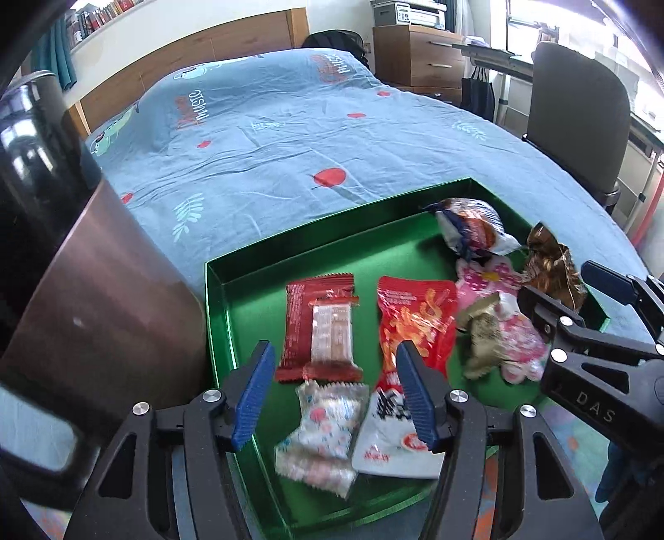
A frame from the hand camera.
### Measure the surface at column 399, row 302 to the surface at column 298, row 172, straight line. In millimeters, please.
249

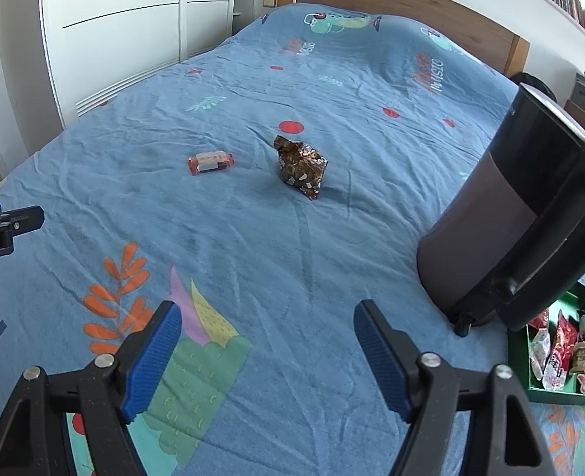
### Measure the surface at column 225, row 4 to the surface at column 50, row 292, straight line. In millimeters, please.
1769

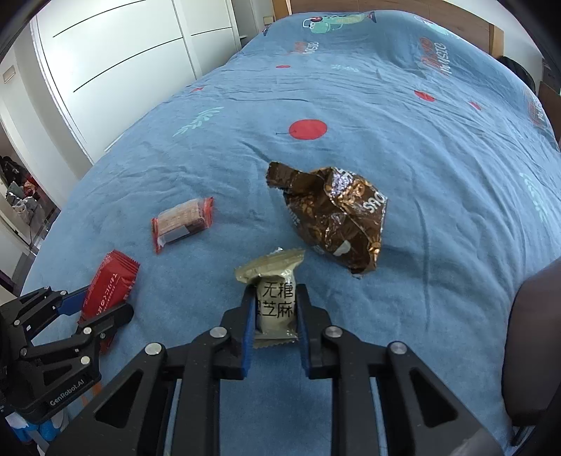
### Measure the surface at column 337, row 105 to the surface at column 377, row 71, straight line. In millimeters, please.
296

